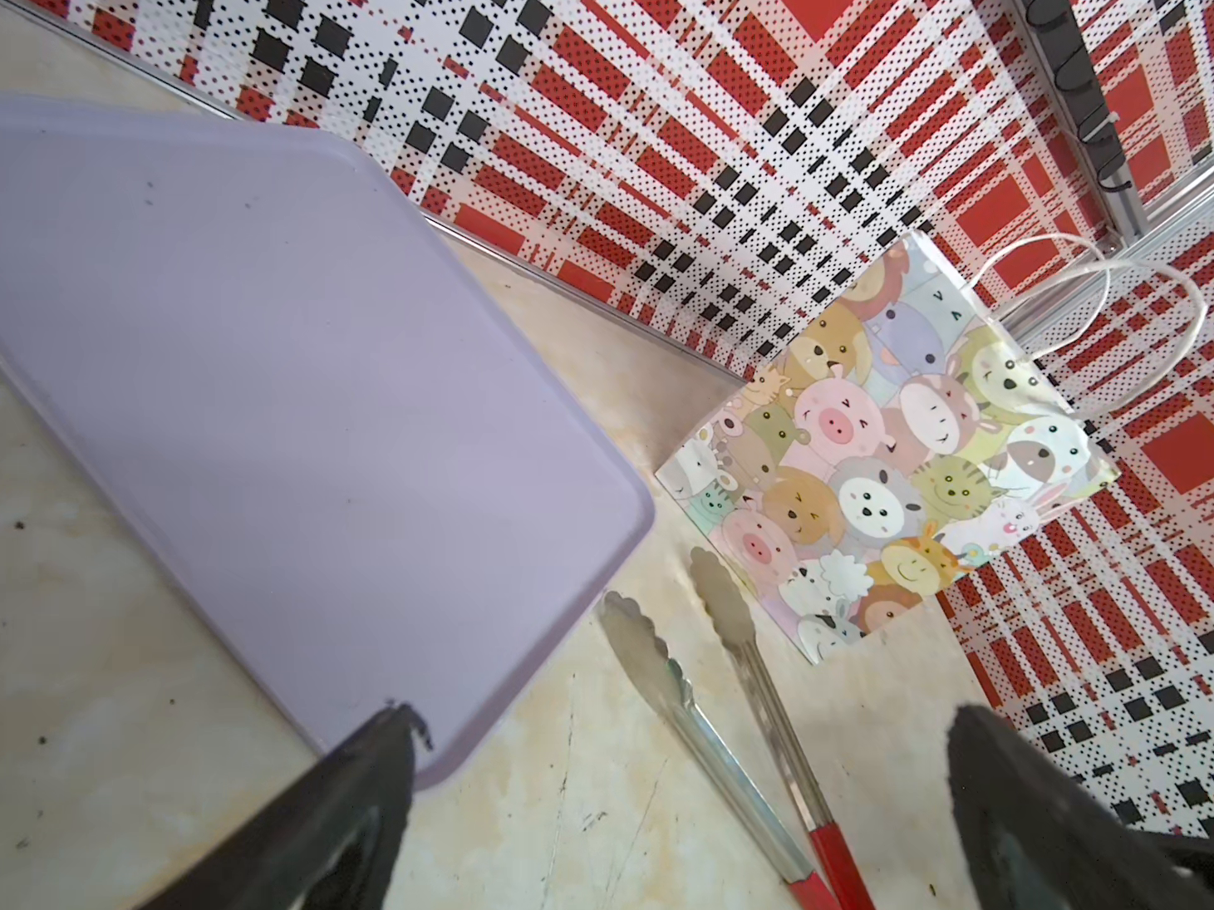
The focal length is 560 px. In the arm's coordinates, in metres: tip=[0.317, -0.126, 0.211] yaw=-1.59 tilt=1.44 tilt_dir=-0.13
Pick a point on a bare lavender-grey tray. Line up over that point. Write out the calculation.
Bare lavender-grey tray: at (218, 402)
Going straight down, the gripper lands: below the image
Offset right in the image ≈ -0.136 m
Offset up in the image ≈ 0.183 m
Image right, in the arm's axes = (cos(yaw), sin(yaw)) = (cos(-1.59), sin(-1.59)) = (-0.019, -1.000)
Image up, in the arm's axes = (-sin(yaw), cos(yaw)) = (1.000, -0.019)
Move = offset right × image right + offset up × image up = -0.136 × (-0.019, -1.000) + 0.183 × (1.000, -0.019) = (0.186, 0.133) m
Target = tip + move = (0.317, -0.126) + (0.186, 0.133) = (0.503, 0.007) m
Length of the move = √(0.186² + 0.133²) = 0.229 m
Lined up to begin with (within 0.02 m)? 0.229 ≥ 0.02, so no
